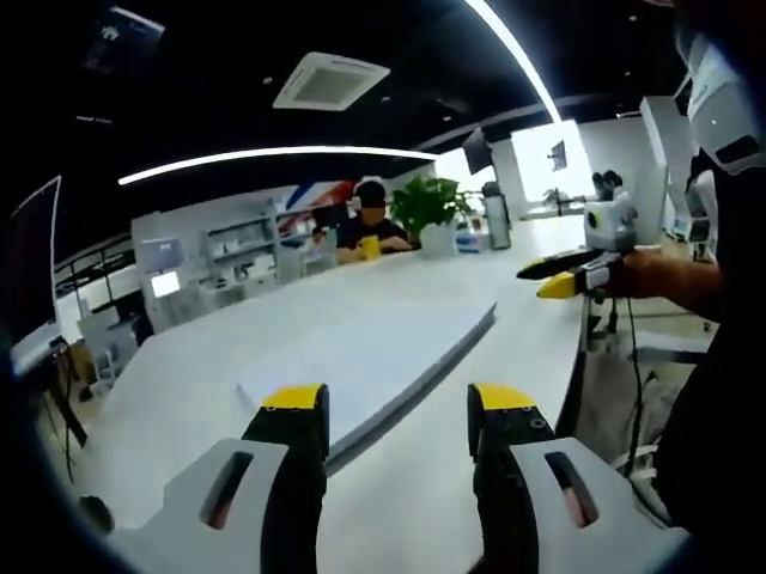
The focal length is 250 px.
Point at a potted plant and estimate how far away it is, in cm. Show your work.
Pixel: (429, 202)
Edges: (411, 181), (454, 236)
Apparent size = sqrt((454 - 411)**2 + (236 - 181)**2) = 70 px
Real size ~ 25.9 cm
Distance = focal length * real size / apparent size = 250 * 25.9 / 70 = 92.5 cm
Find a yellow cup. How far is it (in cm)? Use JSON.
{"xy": [371, 245], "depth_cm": 132.1}
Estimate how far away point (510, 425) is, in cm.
7.2
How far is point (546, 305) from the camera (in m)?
0.309
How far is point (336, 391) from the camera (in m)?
0.205
